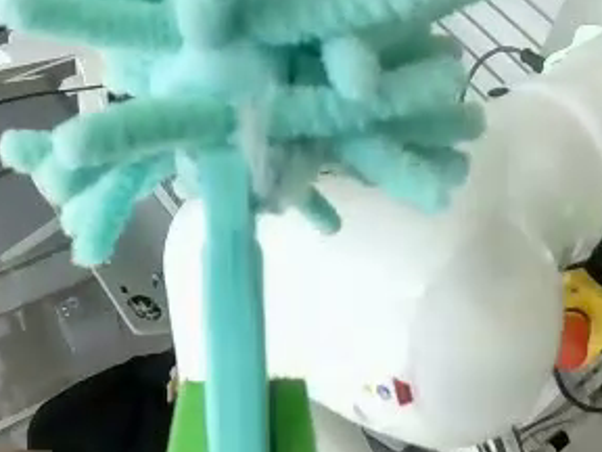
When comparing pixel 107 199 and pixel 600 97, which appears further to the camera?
pixel 600 97

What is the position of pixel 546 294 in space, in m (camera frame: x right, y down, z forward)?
(0.120, 0.032, 0.353)

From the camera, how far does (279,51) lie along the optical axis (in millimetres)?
101

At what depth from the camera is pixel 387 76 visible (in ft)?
0.34

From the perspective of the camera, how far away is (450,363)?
1.095ft

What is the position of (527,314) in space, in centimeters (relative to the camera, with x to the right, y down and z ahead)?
(10.7, 4.1, 34.3)

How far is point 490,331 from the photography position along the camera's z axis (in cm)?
33.4

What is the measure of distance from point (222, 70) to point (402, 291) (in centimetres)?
24.5

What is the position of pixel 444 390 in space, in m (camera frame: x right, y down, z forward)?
(0.067, 0.075, 0.338)

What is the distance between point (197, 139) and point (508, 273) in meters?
0.27

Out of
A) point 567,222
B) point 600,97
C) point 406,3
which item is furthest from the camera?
point 600,97

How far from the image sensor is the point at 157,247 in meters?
1.16

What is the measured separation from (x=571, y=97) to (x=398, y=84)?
36.9cm

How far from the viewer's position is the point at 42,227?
10.341ft

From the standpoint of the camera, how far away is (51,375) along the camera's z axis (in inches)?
111.30

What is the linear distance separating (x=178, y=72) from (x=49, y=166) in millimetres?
26

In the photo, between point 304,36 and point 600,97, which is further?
point 600,97

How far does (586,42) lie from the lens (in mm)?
523

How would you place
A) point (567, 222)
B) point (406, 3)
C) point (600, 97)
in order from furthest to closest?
1. point (600, 97)
2. point (567, 222)
3. point (406, 3)

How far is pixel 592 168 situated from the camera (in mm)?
411

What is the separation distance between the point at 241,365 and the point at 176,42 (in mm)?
47
